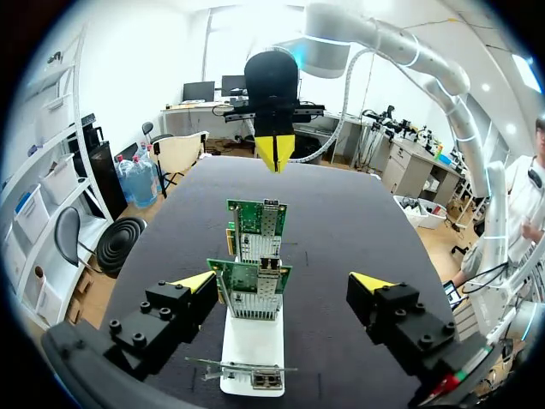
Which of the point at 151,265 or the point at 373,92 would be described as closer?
the point at 151,265

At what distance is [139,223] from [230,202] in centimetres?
70.0

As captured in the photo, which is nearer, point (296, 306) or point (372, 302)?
point (372, 302)

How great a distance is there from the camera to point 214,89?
2.354 m

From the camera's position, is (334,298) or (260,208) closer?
(260,208)

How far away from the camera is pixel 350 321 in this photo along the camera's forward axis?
21.6cm

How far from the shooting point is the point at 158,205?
1.521 metres

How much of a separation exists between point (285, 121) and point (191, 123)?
3.158 m

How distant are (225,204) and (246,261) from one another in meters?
0.208

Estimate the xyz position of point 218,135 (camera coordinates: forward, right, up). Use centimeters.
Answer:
(283.2, -93.9, 118.7)

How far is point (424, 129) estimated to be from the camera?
188.1 centimetres

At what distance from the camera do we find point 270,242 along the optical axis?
0.215m

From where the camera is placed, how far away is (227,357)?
15.8 cm

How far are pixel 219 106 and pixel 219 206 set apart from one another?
2.117 meters

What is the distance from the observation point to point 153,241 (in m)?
0.304

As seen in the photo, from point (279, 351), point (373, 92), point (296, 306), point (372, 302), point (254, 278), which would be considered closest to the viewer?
point (372, 302)

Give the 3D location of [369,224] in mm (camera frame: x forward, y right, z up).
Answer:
(405, 244, -49)

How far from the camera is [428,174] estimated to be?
1.441m

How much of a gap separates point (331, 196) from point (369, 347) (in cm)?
39.0

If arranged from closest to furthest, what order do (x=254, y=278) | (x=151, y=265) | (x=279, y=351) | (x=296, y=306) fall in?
(x=254, y=278) → (x=279, y=351) → (x=296, y=306) → (x=151, y=265)

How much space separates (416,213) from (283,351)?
1.994 metres

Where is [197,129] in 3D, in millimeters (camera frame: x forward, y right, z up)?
(2756, -1315, 1312)

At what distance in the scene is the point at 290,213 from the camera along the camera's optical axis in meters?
0.414
